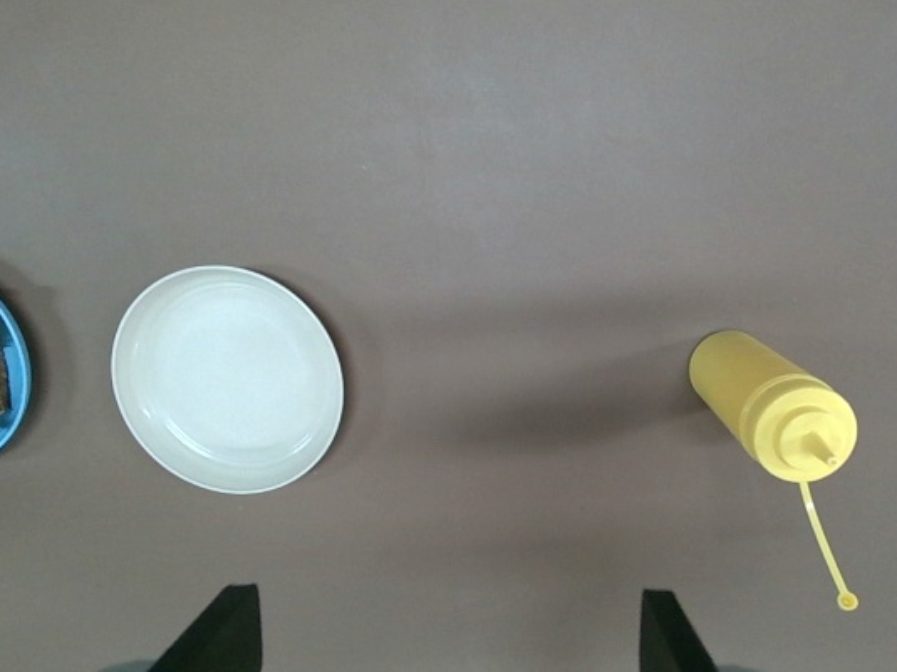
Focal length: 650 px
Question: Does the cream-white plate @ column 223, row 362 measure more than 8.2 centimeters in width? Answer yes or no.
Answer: yes

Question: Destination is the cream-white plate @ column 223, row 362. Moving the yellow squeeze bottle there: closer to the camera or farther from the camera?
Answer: farther

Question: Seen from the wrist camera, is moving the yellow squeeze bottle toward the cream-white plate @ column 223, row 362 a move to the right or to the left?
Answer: left

